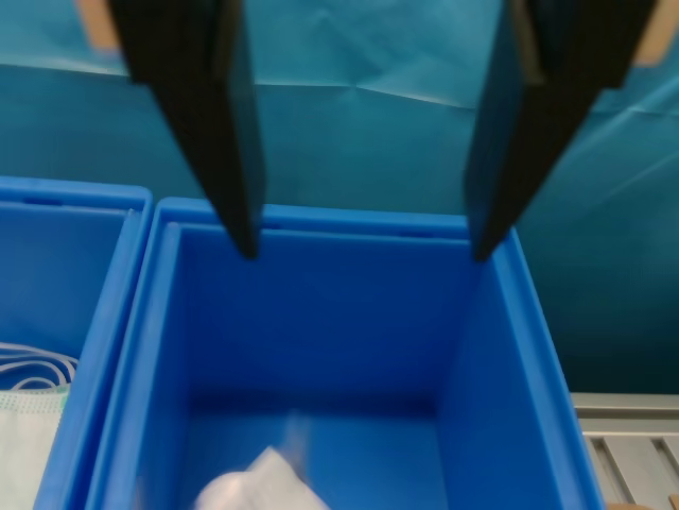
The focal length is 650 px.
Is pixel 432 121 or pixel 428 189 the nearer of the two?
pixel 432 121

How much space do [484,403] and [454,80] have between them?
7.96 inches

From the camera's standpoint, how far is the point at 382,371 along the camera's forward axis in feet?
1.110

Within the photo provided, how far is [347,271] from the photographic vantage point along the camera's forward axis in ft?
0.931

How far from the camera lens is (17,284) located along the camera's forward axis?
11.71 inches

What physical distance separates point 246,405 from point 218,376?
0.024 metres

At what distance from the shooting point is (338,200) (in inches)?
17.72

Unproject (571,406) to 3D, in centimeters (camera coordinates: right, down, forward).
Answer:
(7.9, 5.3, 22.9)

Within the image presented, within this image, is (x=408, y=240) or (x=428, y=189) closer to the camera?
(x=408, y=240)

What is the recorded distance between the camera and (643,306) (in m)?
0.546

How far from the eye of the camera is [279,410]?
0.350 m

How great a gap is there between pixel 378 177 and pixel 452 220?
16.5 cm

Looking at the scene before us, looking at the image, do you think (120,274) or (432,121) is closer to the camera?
(120,274)

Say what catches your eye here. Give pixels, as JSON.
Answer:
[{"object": "cotton packet", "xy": [255, 487]}]

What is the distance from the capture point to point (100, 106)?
1.302 ft

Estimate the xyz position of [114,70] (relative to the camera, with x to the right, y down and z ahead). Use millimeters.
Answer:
(-132, -106, 382)

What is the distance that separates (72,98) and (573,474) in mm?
336

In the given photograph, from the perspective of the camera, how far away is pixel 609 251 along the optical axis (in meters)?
0.504
